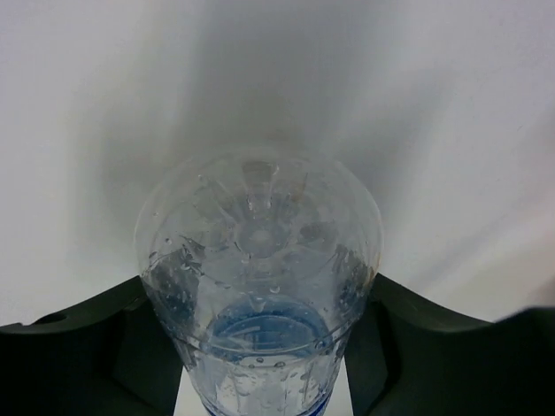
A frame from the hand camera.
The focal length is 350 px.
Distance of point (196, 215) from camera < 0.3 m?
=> Yes
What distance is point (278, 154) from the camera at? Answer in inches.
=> 5.1
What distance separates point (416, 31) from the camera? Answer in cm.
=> 9.7
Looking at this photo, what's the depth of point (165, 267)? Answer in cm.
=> 11.5
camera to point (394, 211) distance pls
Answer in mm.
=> 147
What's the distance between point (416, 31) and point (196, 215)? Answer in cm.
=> 9.4
